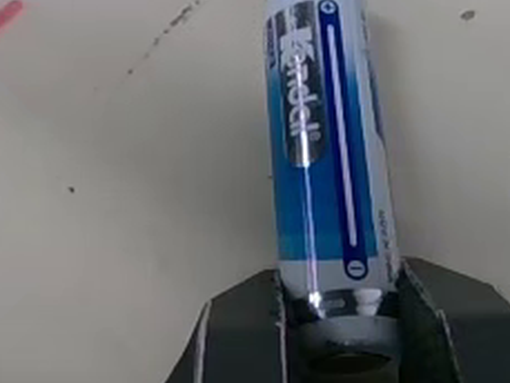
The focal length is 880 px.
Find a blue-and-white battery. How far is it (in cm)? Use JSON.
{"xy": [339, 259], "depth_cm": 9.4}
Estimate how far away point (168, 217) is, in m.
0.109
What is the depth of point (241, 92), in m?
0.118
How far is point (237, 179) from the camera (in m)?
0.111
